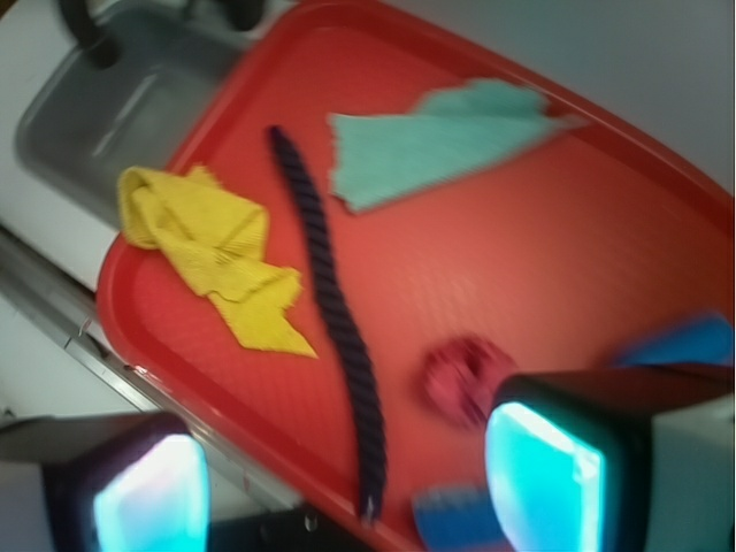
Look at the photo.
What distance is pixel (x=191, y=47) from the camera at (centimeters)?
I'd estimate 27.1 cm.
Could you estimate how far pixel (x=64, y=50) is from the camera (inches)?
Roughly 10.9 in from the viewpoint.
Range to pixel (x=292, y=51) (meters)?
0.261 m.
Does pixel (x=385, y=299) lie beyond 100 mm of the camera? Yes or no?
Yes.
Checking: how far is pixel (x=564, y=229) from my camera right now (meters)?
It's about 0.235 m away.
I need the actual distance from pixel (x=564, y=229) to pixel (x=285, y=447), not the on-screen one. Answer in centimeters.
About 21.6 cm, straight-line.
